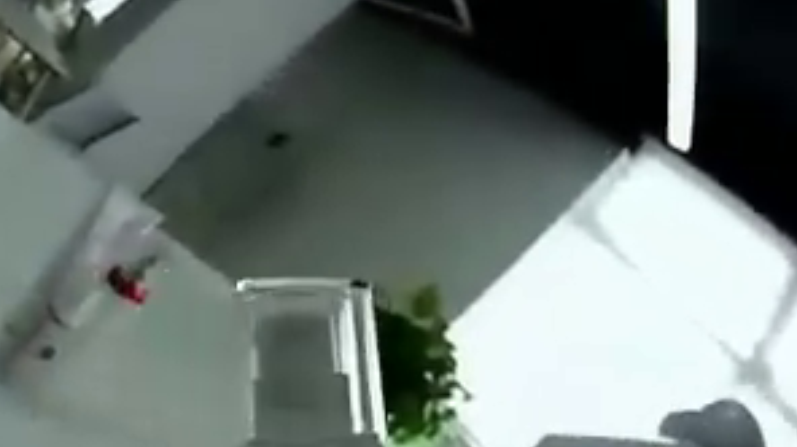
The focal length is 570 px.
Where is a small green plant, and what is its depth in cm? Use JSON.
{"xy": [416, 351], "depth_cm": 117.8}
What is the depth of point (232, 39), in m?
2.779
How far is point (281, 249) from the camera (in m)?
3.192
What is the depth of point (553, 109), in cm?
296.8
